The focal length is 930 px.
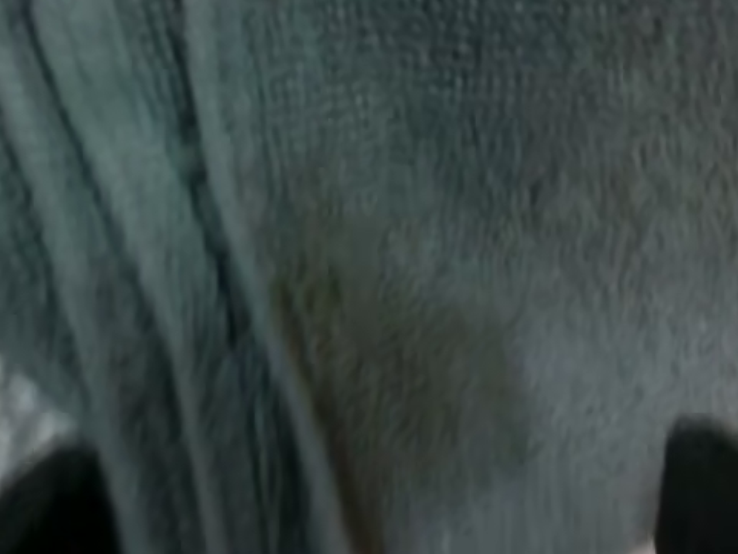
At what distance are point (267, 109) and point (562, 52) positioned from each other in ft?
0.144

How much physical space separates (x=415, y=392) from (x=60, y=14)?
0.060 m

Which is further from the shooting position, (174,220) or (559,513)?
(559,513)

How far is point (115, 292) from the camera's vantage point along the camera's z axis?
0.092 meters

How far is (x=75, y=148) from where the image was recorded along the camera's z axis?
0.087 metres

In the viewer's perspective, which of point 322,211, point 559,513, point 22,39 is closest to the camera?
point 22,39

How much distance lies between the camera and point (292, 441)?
4.21 inches

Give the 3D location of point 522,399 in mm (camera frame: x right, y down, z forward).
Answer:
(21, 17, 128)

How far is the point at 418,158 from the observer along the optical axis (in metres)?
0.111

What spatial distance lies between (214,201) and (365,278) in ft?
0.072

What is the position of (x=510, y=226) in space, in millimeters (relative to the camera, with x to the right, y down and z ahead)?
(18, -7, 122)

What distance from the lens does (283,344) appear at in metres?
0.104

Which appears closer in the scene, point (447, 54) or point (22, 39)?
point (22, 39)

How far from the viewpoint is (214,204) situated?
0.096 m

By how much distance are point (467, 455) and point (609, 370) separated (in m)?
0.029

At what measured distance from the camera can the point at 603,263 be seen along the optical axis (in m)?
0.134

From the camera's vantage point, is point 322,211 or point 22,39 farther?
point 322,211

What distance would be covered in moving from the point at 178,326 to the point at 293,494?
1.03 inches

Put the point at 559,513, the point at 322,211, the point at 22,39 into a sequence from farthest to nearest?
the point at 559,513, the point at 322,211, the point at 22,39

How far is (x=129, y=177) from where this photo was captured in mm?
90

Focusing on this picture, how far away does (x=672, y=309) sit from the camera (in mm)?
144

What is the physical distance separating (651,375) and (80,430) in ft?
0.289

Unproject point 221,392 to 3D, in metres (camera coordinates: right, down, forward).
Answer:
(-0.016, 0.012, 0.101)
